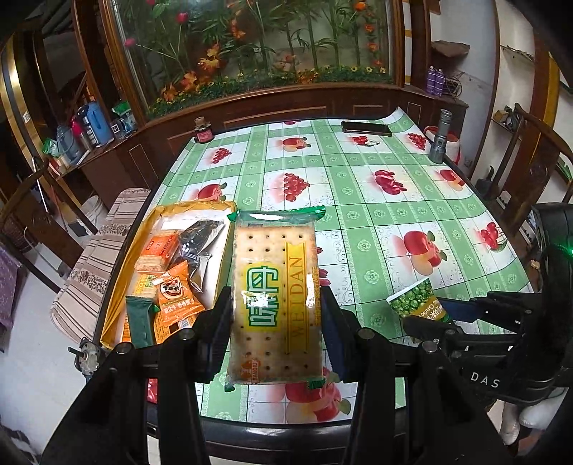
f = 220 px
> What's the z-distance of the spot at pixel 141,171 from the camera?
Depth: 134.7 cm.
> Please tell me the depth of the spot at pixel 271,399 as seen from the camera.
Its depth is about 21.1 cm.
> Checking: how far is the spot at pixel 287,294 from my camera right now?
Estimated at 10.9 cm.
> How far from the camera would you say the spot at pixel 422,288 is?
16.8 cm, roughly.
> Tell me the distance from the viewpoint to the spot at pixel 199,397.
21.6 cm.
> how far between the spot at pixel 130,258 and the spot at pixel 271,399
The distance is about 32.4 cm.
